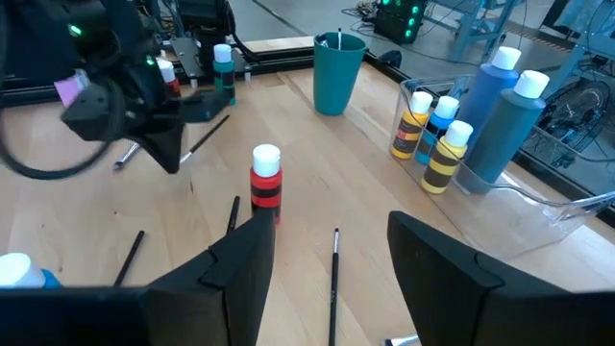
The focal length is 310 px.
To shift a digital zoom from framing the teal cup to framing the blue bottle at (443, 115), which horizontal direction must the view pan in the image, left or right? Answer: right
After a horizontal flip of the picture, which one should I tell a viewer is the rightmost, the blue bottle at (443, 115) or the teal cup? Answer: the teal cup
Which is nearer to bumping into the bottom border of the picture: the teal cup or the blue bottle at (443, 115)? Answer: the blue bottle
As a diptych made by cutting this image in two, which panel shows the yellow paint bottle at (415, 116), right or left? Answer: right
